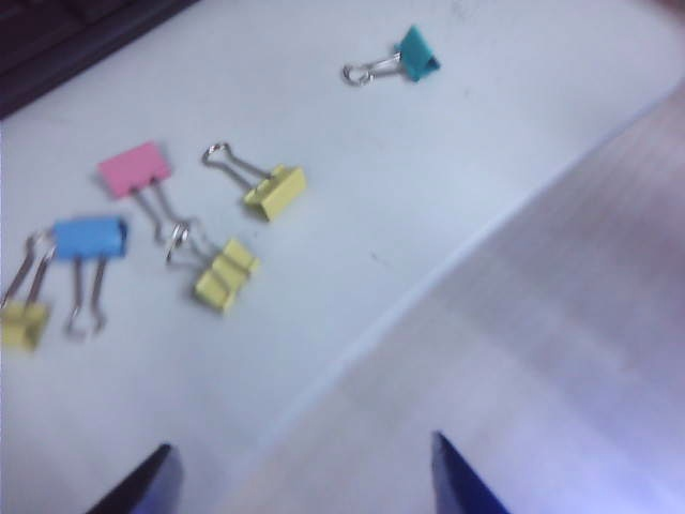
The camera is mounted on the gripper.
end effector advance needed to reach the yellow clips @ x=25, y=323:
0.081 meters.
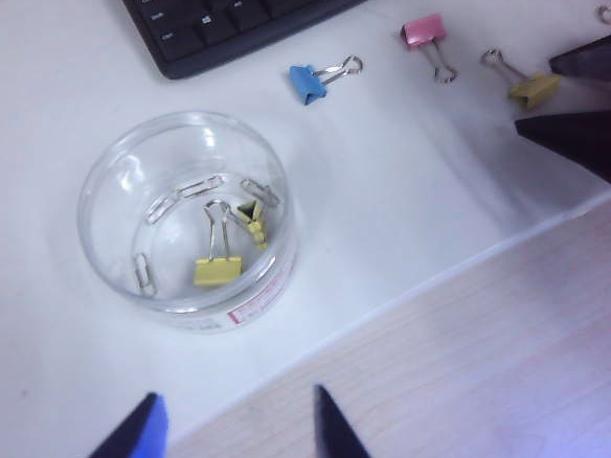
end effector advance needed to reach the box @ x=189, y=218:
0.184 meters.
